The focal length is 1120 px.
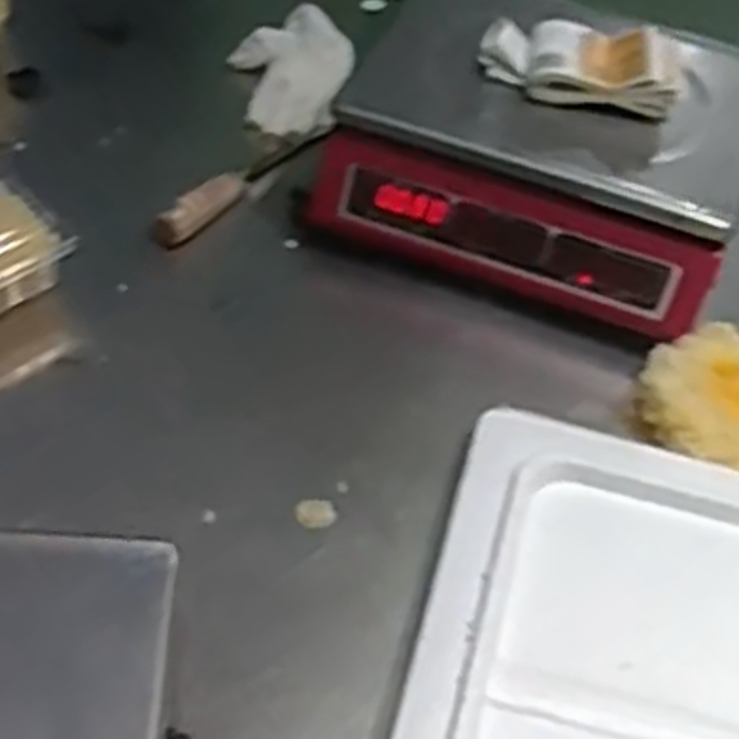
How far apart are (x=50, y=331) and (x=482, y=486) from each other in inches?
12.95

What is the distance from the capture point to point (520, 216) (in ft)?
2.646

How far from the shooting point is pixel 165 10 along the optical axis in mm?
1041

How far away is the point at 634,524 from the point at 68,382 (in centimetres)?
38.8

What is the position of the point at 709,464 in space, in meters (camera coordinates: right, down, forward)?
(0.220, 0.061, 0.728)

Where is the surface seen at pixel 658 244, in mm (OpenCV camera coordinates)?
(199, -85, 784)

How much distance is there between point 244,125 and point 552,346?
1.108 ft

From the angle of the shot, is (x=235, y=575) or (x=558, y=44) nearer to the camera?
(x=235, y=575)

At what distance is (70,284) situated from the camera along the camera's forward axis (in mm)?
817

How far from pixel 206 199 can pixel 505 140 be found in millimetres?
230

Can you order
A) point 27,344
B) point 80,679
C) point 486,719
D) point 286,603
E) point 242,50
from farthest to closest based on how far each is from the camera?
1. point 242,50
2. point 27,344
3. point 286,603
4. point 486,719
5. point 80,679

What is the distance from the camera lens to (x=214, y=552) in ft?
2.235

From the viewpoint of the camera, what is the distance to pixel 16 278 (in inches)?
30.29

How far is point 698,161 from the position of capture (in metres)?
0.816

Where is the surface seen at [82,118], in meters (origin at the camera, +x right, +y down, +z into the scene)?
(-0.238, -0.207, 0.942)

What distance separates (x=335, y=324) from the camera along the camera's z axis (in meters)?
0.812

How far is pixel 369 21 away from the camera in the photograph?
1115 millimetres

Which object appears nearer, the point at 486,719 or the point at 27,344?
the point at 486,719

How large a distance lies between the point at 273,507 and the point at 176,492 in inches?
2.46

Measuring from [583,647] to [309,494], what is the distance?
19.5cm

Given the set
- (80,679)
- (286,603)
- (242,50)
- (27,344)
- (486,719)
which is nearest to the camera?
(80,679)

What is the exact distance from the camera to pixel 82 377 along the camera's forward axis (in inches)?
30.38

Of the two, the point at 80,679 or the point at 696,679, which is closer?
the point at 80,679
